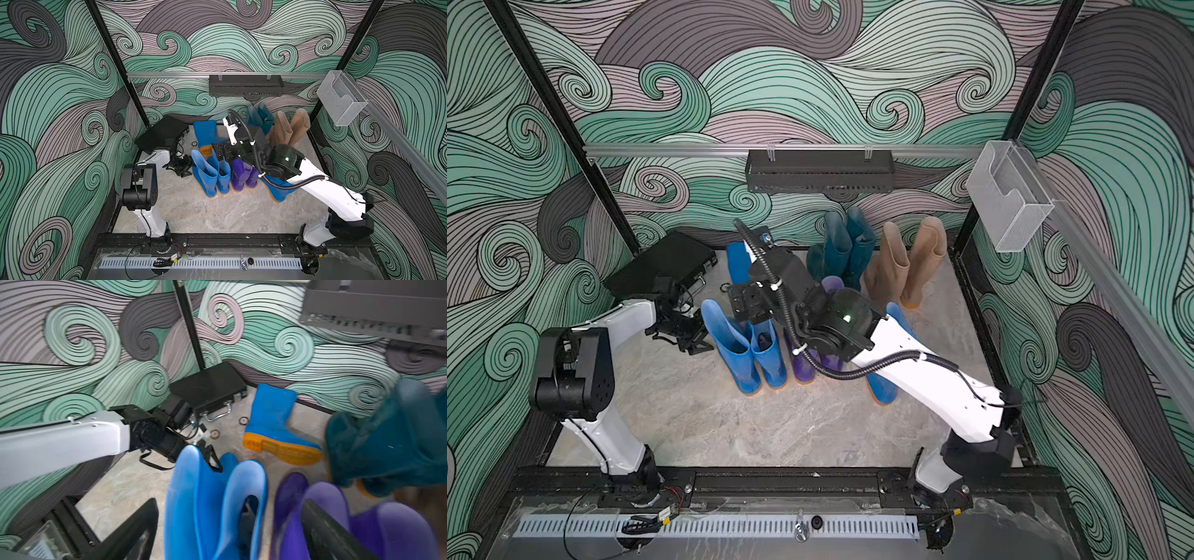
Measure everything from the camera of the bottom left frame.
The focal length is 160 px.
L/R of the purple boot near (323, 498) w.r.t. gripper = right
approach-axis distance from fingertips to the purple boot near (323, 498) = 8 cm
